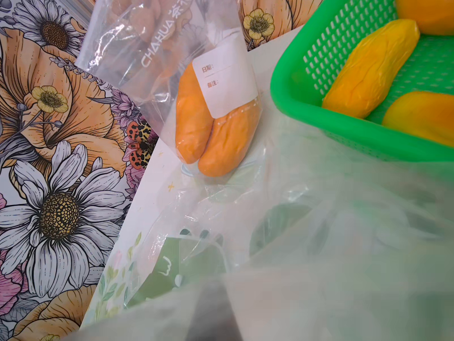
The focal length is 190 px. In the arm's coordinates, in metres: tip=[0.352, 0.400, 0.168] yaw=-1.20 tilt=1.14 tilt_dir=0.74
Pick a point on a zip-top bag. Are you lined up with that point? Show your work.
Zip-top bag: pixel (358, 250)
Where the gripper would land, going straight down: (305, 296)
Offset right in the picture: about 0.059 m
Offset up in the picture: about 0.035 m
Picture right, in the arm's axes = (cos(yaw), sin(yaw)) = (cos(-1.20), sin(-1.20)) = (0.362, -0.932)
Picture up, in the arm's axes = (-sin(yaw), cos(yaw)) = (0.932, 0.362)
Move = offset right * picture right + offset up * picture up = 0.059 * (0.362, -0.932) + 0.035 * (0.932, 0.362) = (0.054, -0.042) m
New position = tip + move = (0.352, 0.400) + (0.054, -0.042) = (0.406, 0.358) m
Distance to move = sqrt(0.054^2 + (-0.042)^2) = 0.068 m
Lined up (within 0.02 m)? 0.068 >= 0.02, so no
